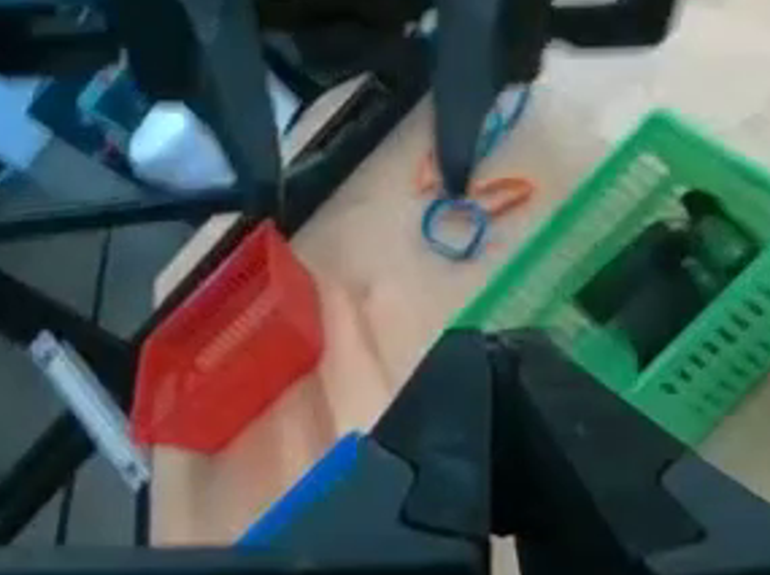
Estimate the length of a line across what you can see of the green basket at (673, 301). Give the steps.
True size ≈ 11.4 cm
Endpoints: (565, 200), (757, 379)
Size in the image = √((757 - 565)² + (379 - 200)²) = 262 px
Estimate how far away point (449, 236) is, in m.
0.561
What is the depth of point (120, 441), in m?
0.689
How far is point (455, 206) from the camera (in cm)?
57.4
